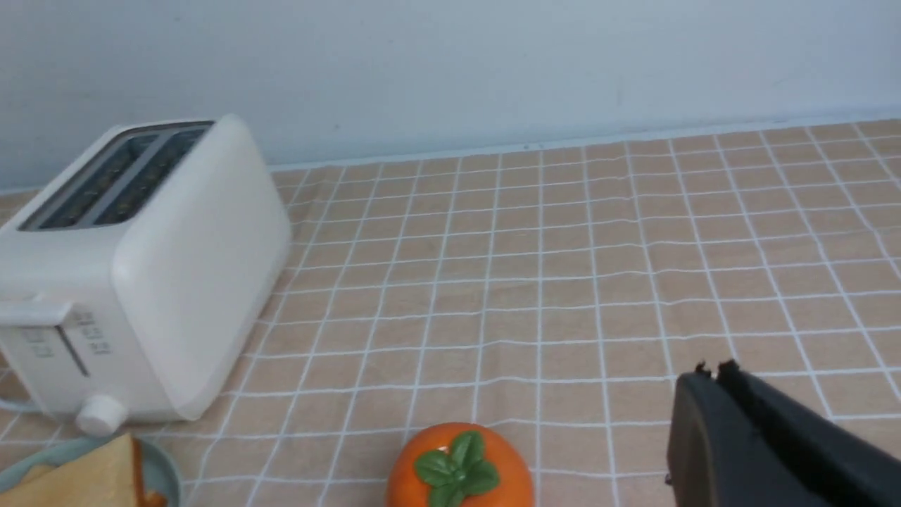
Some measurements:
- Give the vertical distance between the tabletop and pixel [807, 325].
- Roughly 0.0 cm.
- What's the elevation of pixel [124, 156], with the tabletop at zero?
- Roughly 16.3 cm.
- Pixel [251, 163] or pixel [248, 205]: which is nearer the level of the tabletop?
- Pixel [248, 205].
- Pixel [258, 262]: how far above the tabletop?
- Roughly 5.7 cm.
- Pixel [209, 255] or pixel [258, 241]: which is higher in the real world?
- Pixel [209, 255].
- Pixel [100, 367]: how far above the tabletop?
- Roughly 9.1 cm.
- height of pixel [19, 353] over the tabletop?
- Roughly 10.9 cm.
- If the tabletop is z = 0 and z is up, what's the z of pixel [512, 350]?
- Roughly 0.0 cm.
